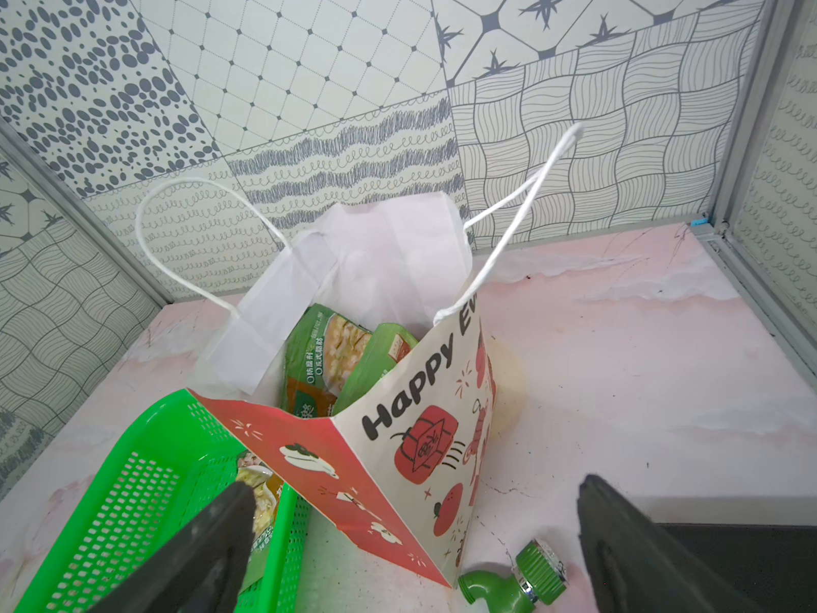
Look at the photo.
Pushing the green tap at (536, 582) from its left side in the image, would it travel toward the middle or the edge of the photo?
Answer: the edge
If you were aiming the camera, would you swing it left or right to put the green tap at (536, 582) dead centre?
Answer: right
